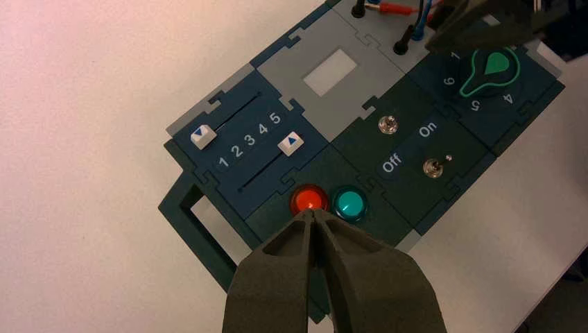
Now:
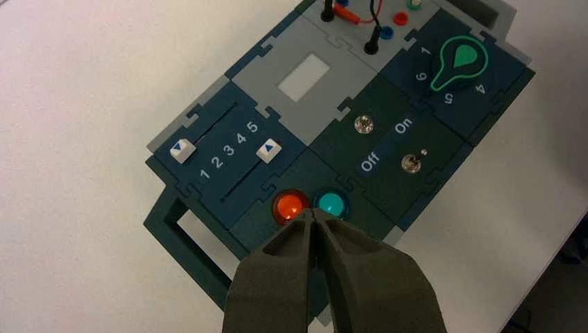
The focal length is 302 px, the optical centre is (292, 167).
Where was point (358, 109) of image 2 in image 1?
[383, 109]
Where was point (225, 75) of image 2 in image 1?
[250, 64]
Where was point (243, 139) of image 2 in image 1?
[265, 129]
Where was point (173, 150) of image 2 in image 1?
[193, 135]
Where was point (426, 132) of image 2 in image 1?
[450, 138]
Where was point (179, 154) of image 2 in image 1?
[200, 140]
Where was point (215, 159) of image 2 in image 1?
[235, 147]
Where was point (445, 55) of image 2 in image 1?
[476, 62]
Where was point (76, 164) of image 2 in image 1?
[89, 142]
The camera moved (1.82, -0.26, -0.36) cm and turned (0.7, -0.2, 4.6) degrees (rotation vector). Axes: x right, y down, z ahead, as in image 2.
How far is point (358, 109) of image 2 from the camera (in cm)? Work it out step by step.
Same point in image 1: (383, 109)
Lens distortion: small
Without the rotation = (383, 109) rotated by (-0.7, 0.2, -4.6) degrees = (379, 106)
Parallax in x = 379 - 358 = 21 px
Pixels from centre = 379 - 292 = 87 px
Depth = (focal length × move right - pixels from centre × move ahead) / parallax = (302 × 1.82 - 87 × (-0.36)) / 21 = (549.64 - (-31.32)) / 21 = 580.96 / 21 = 27.7 cm
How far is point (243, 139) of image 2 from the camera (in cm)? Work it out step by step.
Same point in image 1: (265, 129)
Lens distortion: small
Without the rotation = (265, 129) rotated by (-0.7, 0.2, -4.6) degrees = (263, 135)
Parallax in x = 263 - 243 = 20 px
Pixels from centre = 263 - 292 = -29 px
Depth = (focal length × move right - pixels from centre × move ahead) / parallax = (302 × 1.82 - (-29) × (-0.36)) / 20 = (549.64 - 10.44) / 20 = 539.2 / 20 = 27.0 cm
